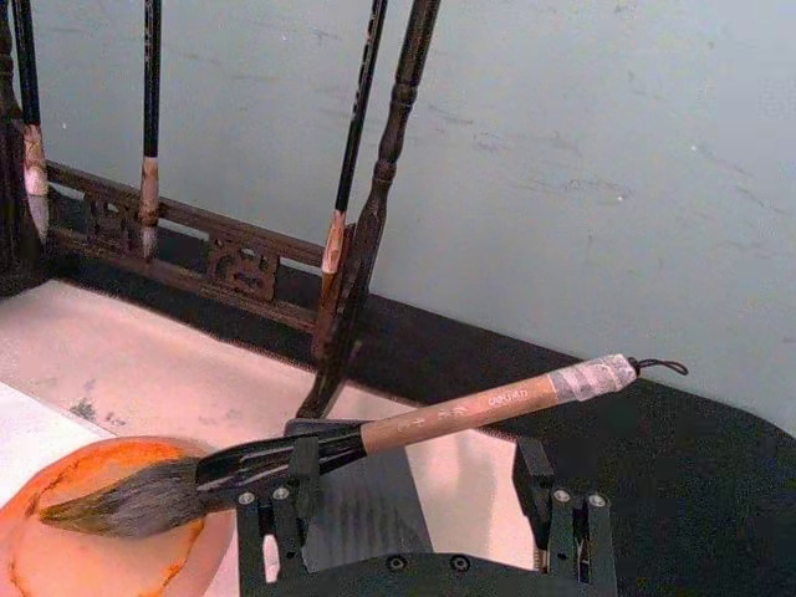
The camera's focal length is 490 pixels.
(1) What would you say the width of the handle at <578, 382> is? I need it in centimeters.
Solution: 1.2 centimeters or so.
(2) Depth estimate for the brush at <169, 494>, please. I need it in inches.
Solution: Its depth is about 7.9 inches.
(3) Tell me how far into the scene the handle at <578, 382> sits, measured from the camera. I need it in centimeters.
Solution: Depth: 19.5 centimeters.
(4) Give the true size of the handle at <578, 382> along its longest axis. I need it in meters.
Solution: About 0.113 meters, I think.
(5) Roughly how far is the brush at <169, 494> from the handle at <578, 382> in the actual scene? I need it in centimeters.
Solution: Roughly 17.3 centimeters in a straight line.
